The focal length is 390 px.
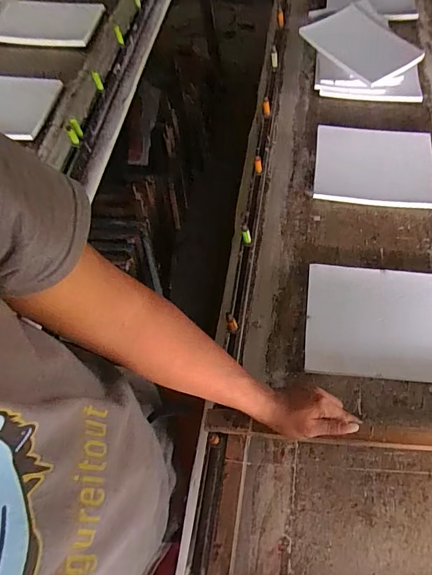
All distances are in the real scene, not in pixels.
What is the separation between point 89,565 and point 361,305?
1.775 ft

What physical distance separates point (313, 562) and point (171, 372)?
338mm

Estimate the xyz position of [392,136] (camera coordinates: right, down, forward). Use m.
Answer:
(0.414, -0.342, 0.841)

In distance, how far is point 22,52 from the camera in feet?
3.758

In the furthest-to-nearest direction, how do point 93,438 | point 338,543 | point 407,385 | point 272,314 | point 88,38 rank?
point 88,38, point 272,314, point 407,385, point 338,543, point 93,438

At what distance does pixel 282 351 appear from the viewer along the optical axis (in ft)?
2.175

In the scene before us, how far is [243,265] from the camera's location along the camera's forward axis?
0.746 metres

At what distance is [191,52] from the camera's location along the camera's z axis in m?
1.808

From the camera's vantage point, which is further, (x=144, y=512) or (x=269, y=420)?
(x=269, y=420)

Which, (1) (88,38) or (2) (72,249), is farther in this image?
(1) (88,38)

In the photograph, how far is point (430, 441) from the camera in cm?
49.5

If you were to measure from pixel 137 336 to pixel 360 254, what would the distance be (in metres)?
0.485

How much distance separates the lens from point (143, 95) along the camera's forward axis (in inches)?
64.81

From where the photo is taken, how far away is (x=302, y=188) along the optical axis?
0.833 meters

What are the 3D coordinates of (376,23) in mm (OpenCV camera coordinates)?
(429, -679, 978)

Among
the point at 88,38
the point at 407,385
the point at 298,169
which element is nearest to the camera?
the point at 407,385

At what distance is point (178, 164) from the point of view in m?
1.689

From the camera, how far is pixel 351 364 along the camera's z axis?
61.8 cm

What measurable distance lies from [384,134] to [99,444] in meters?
0.846

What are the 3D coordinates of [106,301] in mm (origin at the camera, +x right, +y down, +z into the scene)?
(-97, 17, 408)

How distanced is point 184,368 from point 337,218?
488mm

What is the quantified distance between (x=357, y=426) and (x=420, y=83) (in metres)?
0.892

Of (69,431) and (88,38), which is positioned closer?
(69,431)
